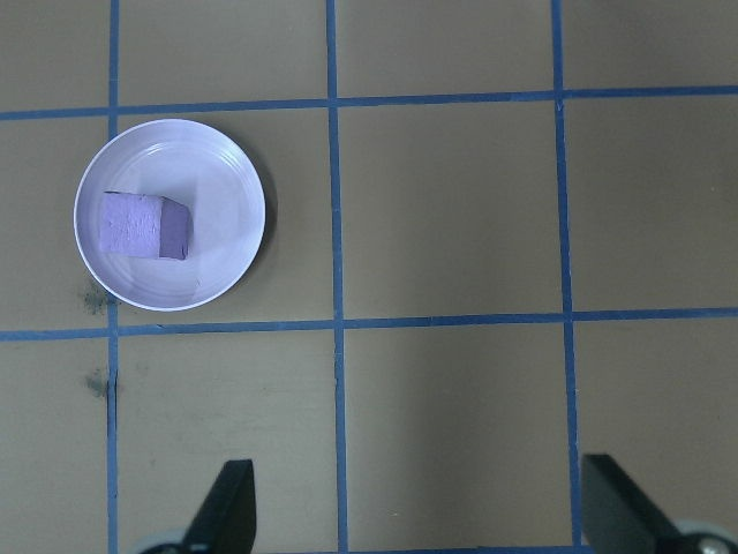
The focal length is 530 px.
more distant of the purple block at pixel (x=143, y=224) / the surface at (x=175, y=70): surface at (x=175, y=70)
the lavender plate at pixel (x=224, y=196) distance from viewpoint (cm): 57.0
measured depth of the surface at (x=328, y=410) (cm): 55.7
